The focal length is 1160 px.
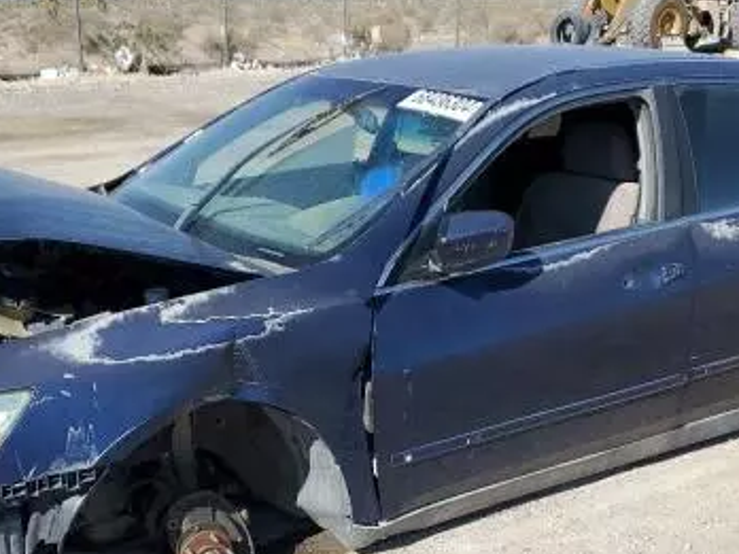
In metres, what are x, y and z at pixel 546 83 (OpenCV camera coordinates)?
(0.59, -0.64, 3.92)

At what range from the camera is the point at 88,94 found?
1908cm

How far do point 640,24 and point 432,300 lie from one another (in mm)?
18951

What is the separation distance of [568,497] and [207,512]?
1.50 m

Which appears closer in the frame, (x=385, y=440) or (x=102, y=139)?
(x=385, y=440)

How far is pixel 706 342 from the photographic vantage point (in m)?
4.21

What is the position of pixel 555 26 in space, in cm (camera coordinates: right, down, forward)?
(369, -498, 2344)

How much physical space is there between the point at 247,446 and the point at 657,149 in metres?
1.79

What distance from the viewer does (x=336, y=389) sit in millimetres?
3370

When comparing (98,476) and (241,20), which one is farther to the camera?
(241,20)

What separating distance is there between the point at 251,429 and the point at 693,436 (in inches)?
69.7

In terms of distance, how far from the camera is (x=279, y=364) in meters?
3.26

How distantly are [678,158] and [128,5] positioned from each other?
150 feet

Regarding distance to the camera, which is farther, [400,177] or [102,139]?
[102,139]

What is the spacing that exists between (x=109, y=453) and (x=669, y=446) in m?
2.24

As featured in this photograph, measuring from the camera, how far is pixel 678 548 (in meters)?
3.94

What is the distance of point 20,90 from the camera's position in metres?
19.5

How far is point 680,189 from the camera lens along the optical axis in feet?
13.6

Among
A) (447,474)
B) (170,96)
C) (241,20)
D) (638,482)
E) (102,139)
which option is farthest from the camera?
(241,20)

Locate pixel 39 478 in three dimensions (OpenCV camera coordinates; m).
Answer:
(-0.85, 0.52, 2.92)

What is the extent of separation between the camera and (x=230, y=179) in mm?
4215

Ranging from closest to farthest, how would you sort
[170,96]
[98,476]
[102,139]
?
[98,476] < [102,139] < [170,96]

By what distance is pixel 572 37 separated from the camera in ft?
76.3
